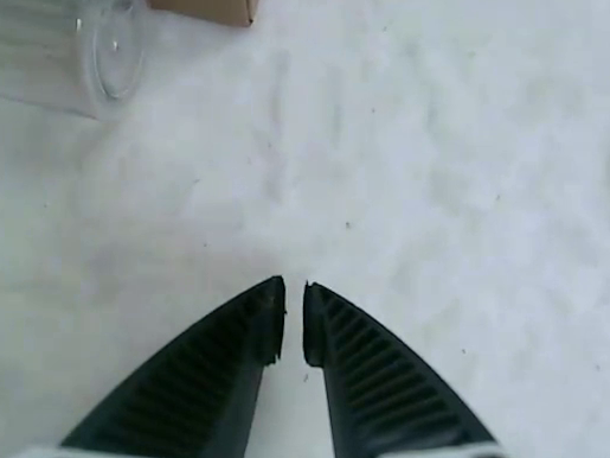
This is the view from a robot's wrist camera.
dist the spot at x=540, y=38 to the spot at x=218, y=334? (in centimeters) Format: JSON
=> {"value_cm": 13.9}
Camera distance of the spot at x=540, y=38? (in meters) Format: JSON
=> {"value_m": 0.173}
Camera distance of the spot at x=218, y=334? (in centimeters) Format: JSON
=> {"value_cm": 11.7}
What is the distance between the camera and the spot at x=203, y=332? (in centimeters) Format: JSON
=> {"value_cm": 11.6}
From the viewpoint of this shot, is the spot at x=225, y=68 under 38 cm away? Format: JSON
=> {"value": true}
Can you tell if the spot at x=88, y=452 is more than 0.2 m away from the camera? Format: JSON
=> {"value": false}
